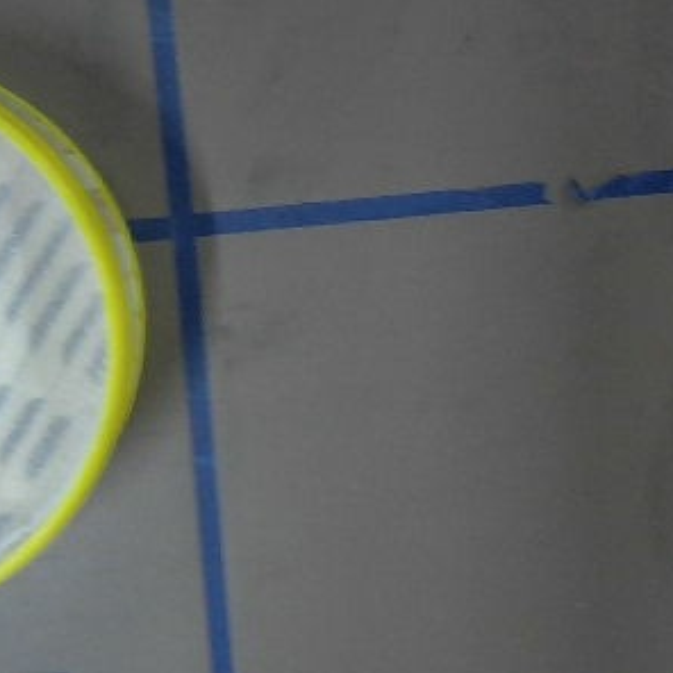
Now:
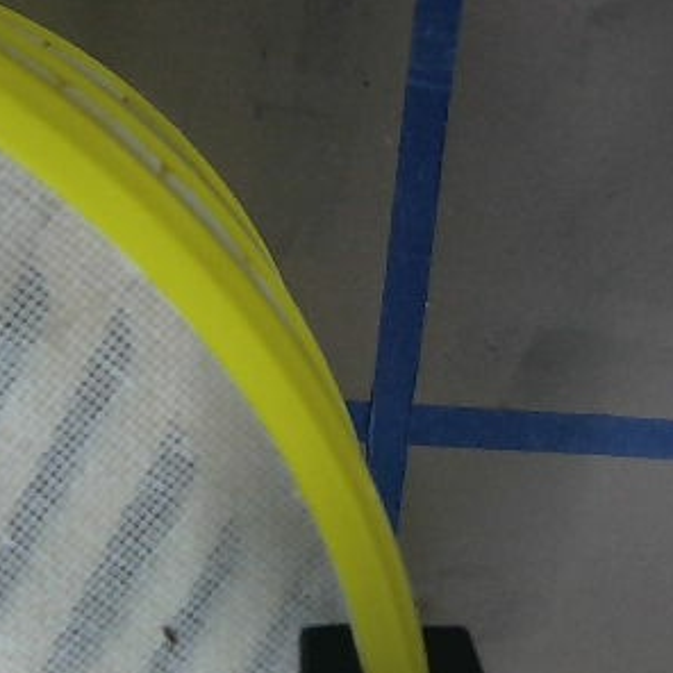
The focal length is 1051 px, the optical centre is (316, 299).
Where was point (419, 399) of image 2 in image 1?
[196, 210]
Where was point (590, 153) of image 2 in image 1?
[258, 59]
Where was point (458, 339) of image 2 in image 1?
[211, 173]
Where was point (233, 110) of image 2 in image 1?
[64, 71]
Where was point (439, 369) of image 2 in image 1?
[204, 191]
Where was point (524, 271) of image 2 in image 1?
[238, 130]
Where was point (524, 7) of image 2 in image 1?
out of view
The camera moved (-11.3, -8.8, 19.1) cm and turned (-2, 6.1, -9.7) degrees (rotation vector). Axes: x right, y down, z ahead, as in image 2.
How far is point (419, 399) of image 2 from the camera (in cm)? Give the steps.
Match in image 1: (196, 210)
Lens distortion: small
Corrected for the turn = (196, 210) rotated by (2, -6.1, 9.7) degrees = (101, 142)
Disparity in x = 101 - 419 = -318 px
Pixels from centre = 101 - 316 = -215 px
Depth = (focal length × move right - pixels from centre × move ahead) / disparity = (1051 × (-11.3) - (-215) × 19.1) / (-318) = (-11876.3 - (-4106.5)) / (-318) = -7769.8 / (-318) = 24.4 cm
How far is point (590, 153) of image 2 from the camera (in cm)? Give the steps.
Match in image 1: (258, 59)
Lens distortion: small
Corrected for the turn = (258, 59) rotated by (2, -6.1, 9.7) degrees = (190, 2)
Disparity in x = 190 - 590 = -400 px
Pixels from centre = 190 - 316 = -126 px
Depth = (focal length × move right - pixels from centre × move ahead) / disparity = (1051 × (-11.3) - (-126) × 19.1) / (-400) = (-11876.3 - (-2406.6)) / (-400) = -9469.7 / (-400) = 23.7 cm
